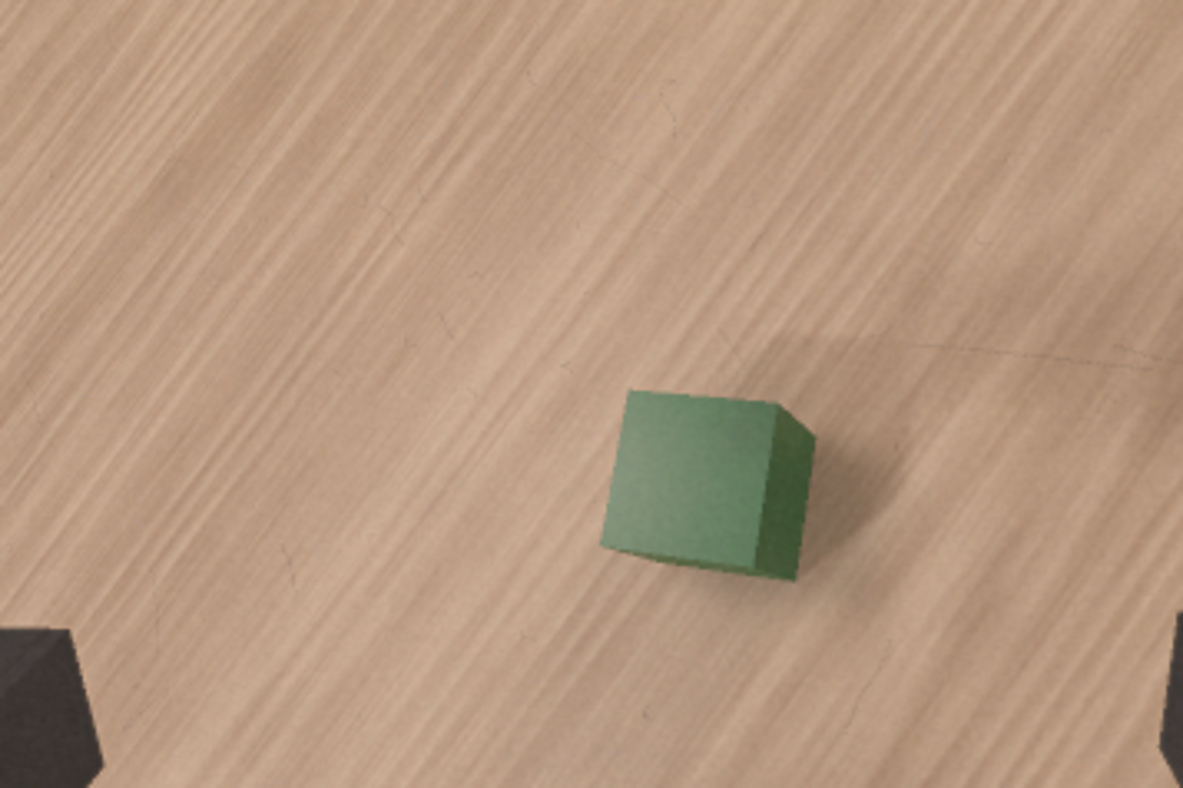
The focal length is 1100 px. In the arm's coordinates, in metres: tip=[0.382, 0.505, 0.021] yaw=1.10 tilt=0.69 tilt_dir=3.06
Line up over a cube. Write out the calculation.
Cube: at (710, 485)
Going straight down, the gripper lands at: (822, 686)
Offset right in the image ≈ -0.010 m
Offset up in the image ≈ 0.028 m
Image right, in the arm's axes = (cos(yaw), sin(yaw)) = (cos(1.10), sin(1.10)) = (0.454, 0.891)
Image up, in the arm's axes = (-sin(yaw), cos(yaw)) = (-0.891, 0.454)
Move = offset right × image right + offset up × image up = -0.010 × (0.454, 0.891) + 0.028 × (-0.891, 0.454) = (-0.029, 0.004) m
New position = tip + move = (0.382, 0.505) + (-0.029, 0.004) = (0.353, 0.509) m
Length of the move = √((-0.029)² + 0.004²) = 0.029 m
Lined up already (within 0.02 m)? 0.029 ≥ 0.02, so no
